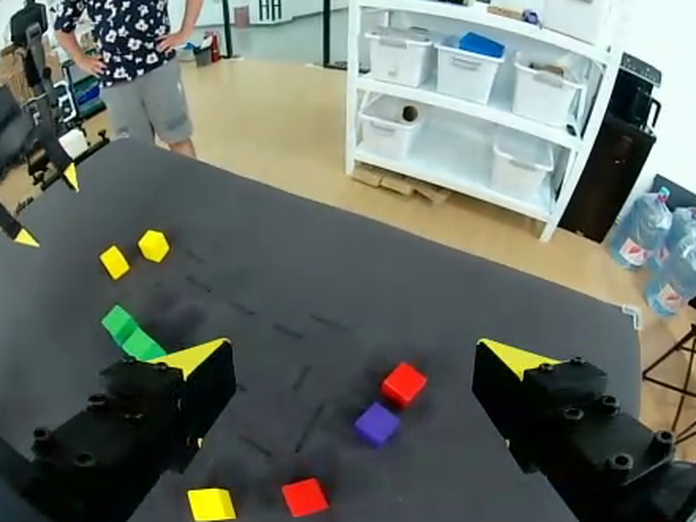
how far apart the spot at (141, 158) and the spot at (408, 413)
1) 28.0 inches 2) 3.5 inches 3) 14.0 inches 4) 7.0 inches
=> 1
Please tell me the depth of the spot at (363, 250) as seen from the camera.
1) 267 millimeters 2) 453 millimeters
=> 2
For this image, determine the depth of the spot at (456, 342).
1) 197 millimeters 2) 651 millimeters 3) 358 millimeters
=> 3
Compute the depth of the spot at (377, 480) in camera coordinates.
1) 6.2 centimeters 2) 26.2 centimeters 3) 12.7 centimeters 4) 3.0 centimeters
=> 2
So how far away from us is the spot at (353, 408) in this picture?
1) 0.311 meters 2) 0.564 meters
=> 1
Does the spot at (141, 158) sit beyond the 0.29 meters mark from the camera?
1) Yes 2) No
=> 1
